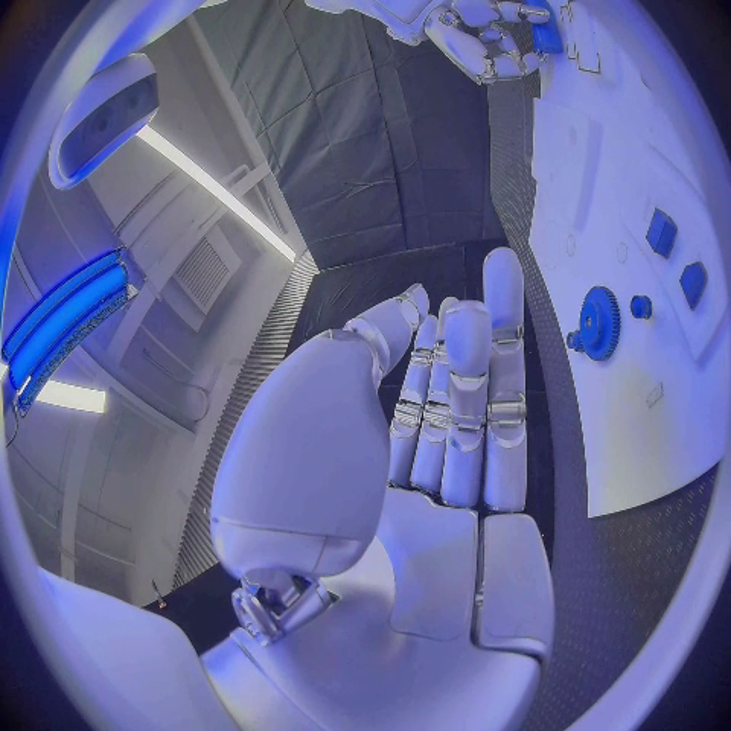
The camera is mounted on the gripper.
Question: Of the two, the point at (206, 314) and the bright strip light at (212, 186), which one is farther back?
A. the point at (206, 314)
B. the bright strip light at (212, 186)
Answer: A. the point at (206, 314)

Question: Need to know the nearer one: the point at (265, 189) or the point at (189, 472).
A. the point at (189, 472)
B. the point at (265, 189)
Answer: A. the point at (189, 472)

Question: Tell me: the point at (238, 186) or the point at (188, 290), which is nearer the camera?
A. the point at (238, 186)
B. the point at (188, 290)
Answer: B. the point at (188, 290)

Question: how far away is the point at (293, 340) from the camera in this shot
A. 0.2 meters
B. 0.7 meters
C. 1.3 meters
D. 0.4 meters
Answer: C. 1.3 meters

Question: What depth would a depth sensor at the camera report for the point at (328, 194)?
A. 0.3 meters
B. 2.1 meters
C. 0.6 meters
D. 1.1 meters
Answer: D. 1.1 meters

